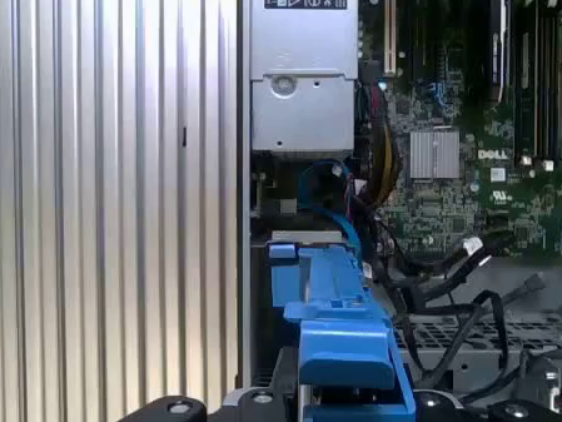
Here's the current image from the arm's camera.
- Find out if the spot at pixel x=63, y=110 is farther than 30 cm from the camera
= yes
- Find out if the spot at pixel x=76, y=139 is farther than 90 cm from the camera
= no
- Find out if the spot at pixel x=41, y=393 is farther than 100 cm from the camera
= no
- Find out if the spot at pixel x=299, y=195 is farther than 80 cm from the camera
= no
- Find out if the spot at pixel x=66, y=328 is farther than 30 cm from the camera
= yes
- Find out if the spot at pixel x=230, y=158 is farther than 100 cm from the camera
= no
